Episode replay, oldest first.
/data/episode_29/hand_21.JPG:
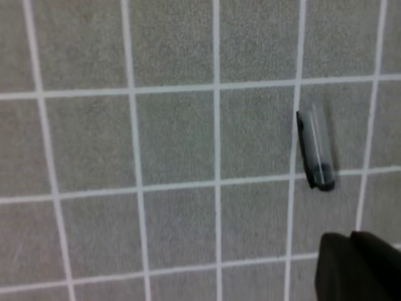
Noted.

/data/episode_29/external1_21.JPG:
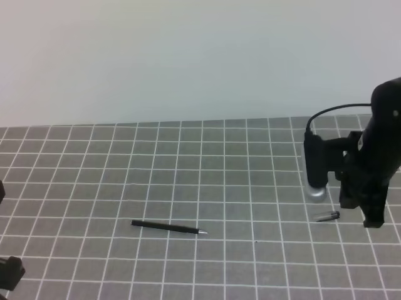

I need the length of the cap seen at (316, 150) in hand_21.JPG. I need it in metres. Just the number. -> 0.043
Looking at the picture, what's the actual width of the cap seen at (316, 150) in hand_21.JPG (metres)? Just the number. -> 0.014
